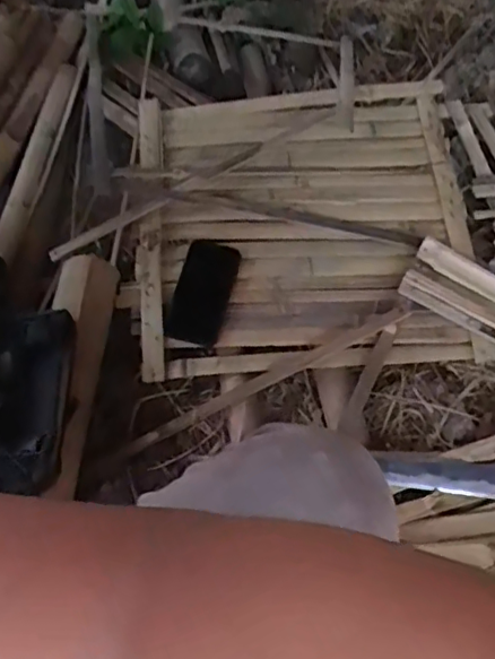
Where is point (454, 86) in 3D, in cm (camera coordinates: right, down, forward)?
(41.7, -48.8, 137.1)

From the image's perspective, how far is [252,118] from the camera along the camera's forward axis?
1103 mm

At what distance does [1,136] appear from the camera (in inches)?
42.65

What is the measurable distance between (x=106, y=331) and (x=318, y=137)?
1.473ft

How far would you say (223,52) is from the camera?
1.319 meters

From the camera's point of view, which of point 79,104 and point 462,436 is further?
point 79,104

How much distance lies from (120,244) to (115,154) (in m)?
0.224

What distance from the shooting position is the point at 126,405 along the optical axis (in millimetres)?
938

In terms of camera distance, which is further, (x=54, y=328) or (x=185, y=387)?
(x=185, y=387)

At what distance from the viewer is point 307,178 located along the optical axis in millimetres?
1062

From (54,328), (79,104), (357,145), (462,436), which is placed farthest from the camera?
(79,104)

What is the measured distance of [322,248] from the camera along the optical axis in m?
1.011

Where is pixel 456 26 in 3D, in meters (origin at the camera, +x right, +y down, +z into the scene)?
(0.437, -0.634, 1.436)

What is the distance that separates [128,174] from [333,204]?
0.323m

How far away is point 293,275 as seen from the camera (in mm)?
990

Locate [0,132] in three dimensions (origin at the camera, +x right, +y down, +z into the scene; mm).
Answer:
(-404, -321, 1083)

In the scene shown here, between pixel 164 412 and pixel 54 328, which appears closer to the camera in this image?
pixel 54 328

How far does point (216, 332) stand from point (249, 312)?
5.8 cm

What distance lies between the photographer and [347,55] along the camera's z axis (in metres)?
1.270

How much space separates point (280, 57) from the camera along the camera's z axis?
1.330 m

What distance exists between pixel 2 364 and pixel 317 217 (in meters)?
0.514

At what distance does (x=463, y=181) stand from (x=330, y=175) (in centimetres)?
28.9

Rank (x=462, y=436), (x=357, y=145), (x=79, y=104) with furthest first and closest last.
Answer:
1. (x=79, y=104)
2. (x=357, y=145)
3. (x=462, y=436)
